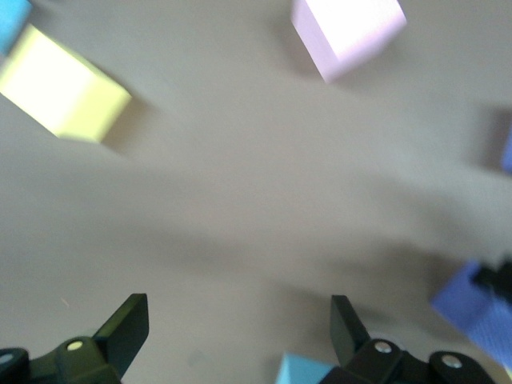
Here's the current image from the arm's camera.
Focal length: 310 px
> I need to point straight at the light blue block seen at (x=299, y=370). How much left/right, how much up/down? In inches, please. Answer in a sentence.
Relative to where the gripper currently aims, the light blue block seen at (x=299, y=370) lies 2.0 inches to the right and 4.7 inches down.
> what in-plane offset gets the end effector aligned with the pink block seen at (x=342, y=32) in the wrist cam view
In inches, please. Answer in a sentence.
In the wrist camera view, aligning the jaws with the pink block seen at (x=342, y=32) takes a move of 2.9 inches to the right and 7.0 inches up.
> The yellow block seen at (x=49, y=80) sideways from the fingers: how far? In inches, please. Answer in a sentence.
Lining my fingers up with the yellow block seen at (x=49, y=80) takes a sideways move of 6.4 inches to the left.
